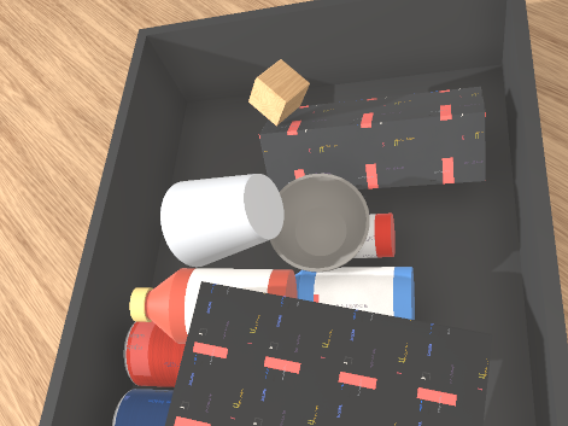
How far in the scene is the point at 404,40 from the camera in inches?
26.01

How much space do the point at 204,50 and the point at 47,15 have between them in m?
0.408

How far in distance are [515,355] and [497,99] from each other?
10.99 inches

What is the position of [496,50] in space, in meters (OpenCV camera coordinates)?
(0.225, -0.173, 0.663)

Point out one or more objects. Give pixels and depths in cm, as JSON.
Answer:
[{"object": "cup", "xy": [220, 216], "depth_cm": 50.9}, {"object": "cube", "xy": [279, 92], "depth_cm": 58.4}, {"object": "book", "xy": [331, 416], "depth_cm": 41.8}, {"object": "box", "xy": [382, 140], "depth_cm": 57.7}]

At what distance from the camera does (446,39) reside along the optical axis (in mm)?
655

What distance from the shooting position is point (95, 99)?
833 millimetres

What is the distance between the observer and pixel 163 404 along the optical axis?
0.518 meters

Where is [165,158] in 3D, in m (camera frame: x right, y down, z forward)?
(-0.139, -0.064, 0.710)

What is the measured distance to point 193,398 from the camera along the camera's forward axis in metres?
0.431

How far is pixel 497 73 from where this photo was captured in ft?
2.222

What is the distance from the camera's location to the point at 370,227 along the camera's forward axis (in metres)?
0.575

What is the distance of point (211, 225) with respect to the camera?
514 millimetres
